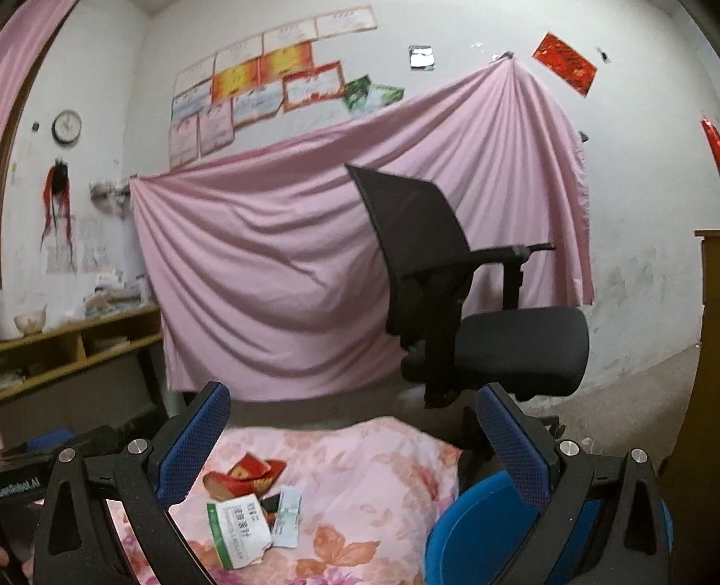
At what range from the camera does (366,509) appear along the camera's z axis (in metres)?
0.21

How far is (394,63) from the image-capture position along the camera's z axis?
974 mm

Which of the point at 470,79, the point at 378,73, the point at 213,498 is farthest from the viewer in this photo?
the point at 378,73

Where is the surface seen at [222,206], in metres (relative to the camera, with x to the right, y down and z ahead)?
(-0.550, -0.352, 1.061)

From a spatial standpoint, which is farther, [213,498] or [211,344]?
[211,344]

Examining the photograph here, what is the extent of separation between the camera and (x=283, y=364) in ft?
3.50

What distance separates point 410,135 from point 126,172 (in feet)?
5.07

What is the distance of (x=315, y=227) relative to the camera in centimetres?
103.3

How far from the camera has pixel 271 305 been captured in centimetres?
105.6

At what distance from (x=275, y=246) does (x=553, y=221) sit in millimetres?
1060

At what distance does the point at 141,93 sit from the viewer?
113.6cm

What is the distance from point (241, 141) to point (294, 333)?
2.820 feet

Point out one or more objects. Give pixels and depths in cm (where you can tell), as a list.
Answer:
- bedspread [376, 482]: 24.0 cm
- small paper slip [289, 518]: 20.6 cm
- blue bin [467, 530]: 23.1 cm
- red box [245, 477]: 25.6 cm
- black office chair [472, 324]

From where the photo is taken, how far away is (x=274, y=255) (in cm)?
105.6

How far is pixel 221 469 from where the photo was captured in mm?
284

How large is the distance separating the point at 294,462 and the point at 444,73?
137.1cm

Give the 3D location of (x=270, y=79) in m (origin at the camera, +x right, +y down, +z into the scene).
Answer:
(-0.398, -0.982, 1.046)

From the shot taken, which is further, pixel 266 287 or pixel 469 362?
pixel 266 287
